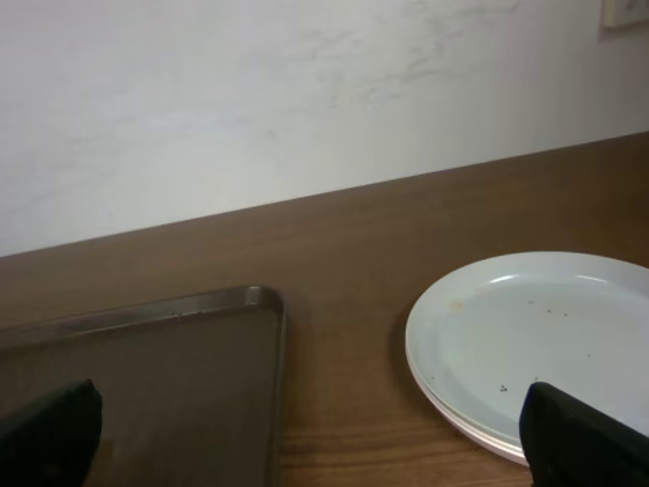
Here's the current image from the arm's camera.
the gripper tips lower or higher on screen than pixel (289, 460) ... higher
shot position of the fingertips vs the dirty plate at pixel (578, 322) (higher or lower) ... lower
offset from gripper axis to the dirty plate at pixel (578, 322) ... right by 19.0 cm; down by 11.0 cm
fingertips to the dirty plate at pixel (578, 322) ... 28.9 cm
